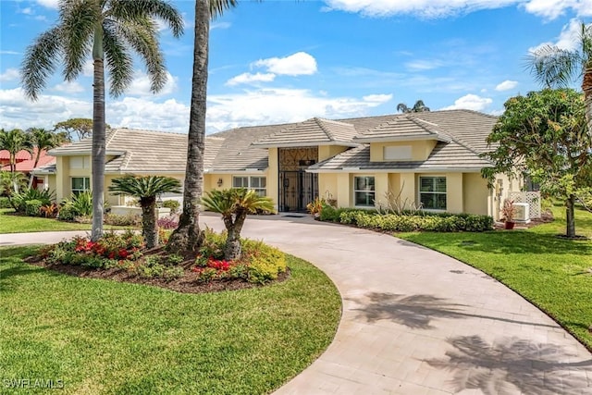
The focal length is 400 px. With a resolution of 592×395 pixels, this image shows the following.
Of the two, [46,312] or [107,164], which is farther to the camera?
[107,164]

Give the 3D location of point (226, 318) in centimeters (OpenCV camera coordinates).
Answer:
(-132, 229, 761)

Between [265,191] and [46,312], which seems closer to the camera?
[46,312]

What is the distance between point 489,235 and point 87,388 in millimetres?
16126

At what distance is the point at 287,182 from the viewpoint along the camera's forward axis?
27641 millimetres

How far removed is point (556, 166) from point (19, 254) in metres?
17.9

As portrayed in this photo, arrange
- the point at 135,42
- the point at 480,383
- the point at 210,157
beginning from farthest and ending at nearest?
the point at 210,157, the point at 135,42, the point at 480,383

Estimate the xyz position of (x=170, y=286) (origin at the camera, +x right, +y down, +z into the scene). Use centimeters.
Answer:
(-305, 216, 977)

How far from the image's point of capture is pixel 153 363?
231 inches

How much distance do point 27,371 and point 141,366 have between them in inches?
61.8

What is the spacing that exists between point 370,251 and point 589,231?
11524 mm

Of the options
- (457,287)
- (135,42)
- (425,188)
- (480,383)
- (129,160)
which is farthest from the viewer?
(129,160)

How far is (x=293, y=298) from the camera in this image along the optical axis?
8844 millimetres

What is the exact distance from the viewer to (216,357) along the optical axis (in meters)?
6.02

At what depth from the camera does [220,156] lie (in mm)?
31859

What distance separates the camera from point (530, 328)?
7270mm

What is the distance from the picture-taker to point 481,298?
29.6 feet

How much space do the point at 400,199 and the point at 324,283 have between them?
12636 millimetres

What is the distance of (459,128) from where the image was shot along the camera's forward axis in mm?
25812

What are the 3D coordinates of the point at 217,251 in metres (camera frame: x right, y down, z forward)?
(-2.22, 1.53, 11.42)

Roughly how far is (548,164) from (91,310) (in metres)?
12.7

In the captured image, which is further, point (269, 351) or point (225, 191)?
point (225, 191)

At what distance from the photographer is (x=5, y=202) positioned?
105 feet
